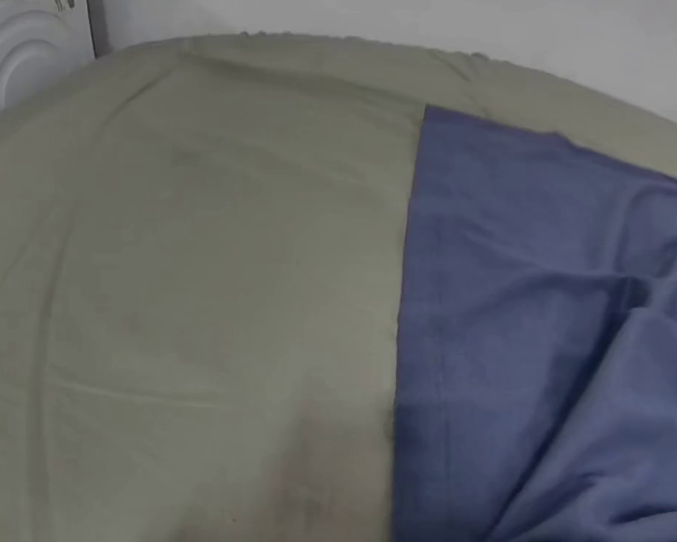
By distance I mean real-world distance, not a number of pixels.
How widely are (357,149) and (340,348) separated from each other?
210mm

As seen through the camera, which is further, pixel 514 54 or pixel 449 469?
pixel 514 54

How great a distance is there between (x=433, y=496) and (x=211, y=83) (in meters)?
0.548

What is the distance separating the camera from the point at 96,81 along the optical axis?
0.645 m

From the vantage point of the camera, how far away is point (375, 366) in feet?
0.576

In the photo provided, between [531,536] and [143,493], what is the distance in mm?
148

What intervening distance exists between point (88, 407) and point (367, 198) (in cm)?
20.6

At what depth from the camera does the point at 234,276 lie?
0.219 metres

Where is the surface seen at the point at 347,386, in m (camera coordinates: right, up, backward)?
(0.003, -0.047, -0.168)

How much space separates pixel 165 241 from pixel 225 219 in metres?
0.039

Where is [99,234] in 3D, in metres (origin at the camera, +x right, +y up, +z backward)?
(-0.160, 0.033, -0.259)

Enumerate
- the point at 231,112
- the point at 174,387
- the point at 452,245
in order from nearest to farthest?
the point at 174,387 → the point at 452,245 → the point at 231,112

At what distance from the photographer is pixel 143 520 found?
0.398ft

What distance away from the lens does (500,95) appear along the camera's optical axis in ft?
1.800

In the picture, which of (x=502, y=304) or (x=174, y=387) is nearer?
(x=174, y=387)

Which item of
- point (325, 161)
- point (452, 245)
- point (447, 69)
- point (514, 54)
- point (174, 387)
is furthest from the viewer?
point (514, 54)

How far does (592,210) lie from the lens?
30.0 centimetres

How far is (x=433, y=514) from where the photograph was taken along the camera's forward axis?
0.127 meters

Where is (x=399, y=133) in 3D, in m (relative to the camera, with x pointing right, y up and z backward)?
(0.052, 0.127, -0.374)

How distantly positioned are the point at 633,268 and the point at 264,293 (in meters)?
0.241

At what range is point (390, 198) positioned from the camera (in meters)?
0.283

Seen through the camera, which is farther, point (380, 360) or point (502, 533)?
point (380, 360)

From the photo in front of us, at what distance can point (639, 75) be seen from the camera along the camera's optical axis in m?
0.874
